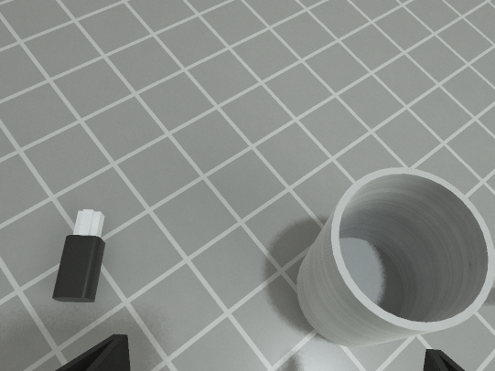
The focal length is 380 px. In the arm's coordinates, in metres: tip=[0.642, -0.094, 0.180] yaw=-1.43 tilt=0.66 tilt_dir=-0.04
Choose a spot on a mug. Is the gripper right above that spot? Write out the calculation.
Mug: pixel (402, 262)
Going straight down, the gripper lands at: (255, 369)
Gap right in the picture ≈ 0.078 m
Gap up in the picture ≈ 0.062 m
Picture right, in the arm's axes = (cos(yaw), sin(yaw)) = (cos(-1.43), sin(-1.43)) = (0.140, -0.990)
Picture up, in the arm's axes = (-sin(yaw), cos(yaw)) = (0.990, 0.140)
Move = gap right × picture right + gap up × picture up = 0.078 × (0.140, -0.990) + 0.062 × (0.990, 0.140) = (0.072, -0.069) m
Goal = tip + move = (0.642, -0.094) + (0.072, -0.069) = (0.714, -0.163) m
Length of the move = √(0.072² + (-0.069)²) = 0.100 m
Lined up (within 0.02 m)? 0.100 ≥ 0.02, so no
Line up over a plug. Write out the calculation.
Plug: pixel (81, 259)
Going straight down, the gripper lands at: (255, 369)
Gap right in the picture ≈ -0.093 m
Gap up in the picture ≈ 0.047 m
Picture right, in the arm's axes = (cos(yaw), sin(yaw)) = (cos(-1.43), sin(-1.43)) = (0.140, -0.990)
Picture up, in the arm's axes = (-sin(yaw), cos(yaw)) = (0.990, 0.140)
Move = gap right × picture right + gap up × picture up = -0.093 × (0.140, -0.990) + 0.047 × (0.990, 0.140) = (0.034, 0.099) m
Goal = tip + move = (0.642, -0.094) + (0.034, 0.099) = (0.676, 0.005) m
Length of the move = √(0.034² + 0.099²) = 0.105 m
Lined up before moving (within 0.02 m)? 0.105 ≥ 0.02, so no
